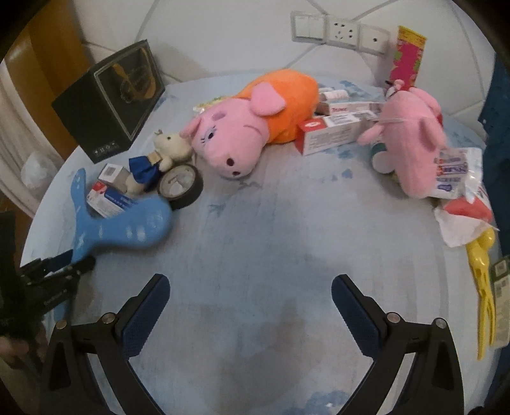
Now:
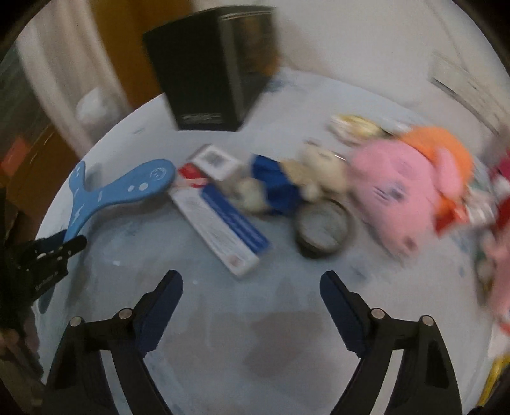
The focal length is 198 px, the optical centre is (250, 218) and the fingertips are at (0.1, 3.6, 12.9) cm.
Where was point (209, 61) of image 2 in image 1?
[95, 108]
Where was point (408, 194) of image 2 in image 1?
[216, 129]
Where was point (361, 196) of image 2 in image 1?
[196, 150]
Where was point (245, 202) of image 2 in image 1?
[128, 189]
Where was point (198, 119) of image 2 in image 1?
[103, 150]
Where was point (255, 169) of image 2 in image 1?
[130, 166]
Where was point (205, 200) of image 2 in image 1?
[106, 198]
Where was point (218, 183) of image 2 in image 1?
[113, 185]
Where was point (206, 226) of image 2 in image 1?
[108, 212]
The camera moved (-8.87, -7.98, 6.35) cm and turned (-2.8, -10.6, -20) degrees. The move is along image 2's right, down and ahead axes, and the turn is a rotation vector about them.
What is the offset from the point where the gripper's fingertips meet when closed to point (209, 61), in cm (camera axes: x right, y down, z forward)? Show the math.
In image 1: (95, 108)
Lens distortion: too large to triangulate
Depth: about 17.4 cm
Right of the camera: about -4.8 cm
Down from the camera: about -18.4 cm
From the fingertips = (right, down, depth) - fingertips = (-4.8, -18.4, 17.4) - (0.1, 3.6, 12.9) = (-4.9, -22.0, 4.5) cm
Would closing now pinch that exact spot? no
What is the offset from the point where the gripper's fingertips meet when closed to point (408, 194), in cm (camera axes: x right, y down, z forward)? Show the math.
In image 1: (216, 129)
Lens distortion: too large to triangulate
Depth: about 11.8 cm
Right of the camera: about 12.5 cm
Down from the camera: about -1.9 cm
From the fingertips = (right, down, depth) - fingertips = (12.5, -1.9, 11.8) - (0.1, 3.6, 12.9) = (12.4, -5.5, -1.1) cm
Would closing now pinch that exact spot? no
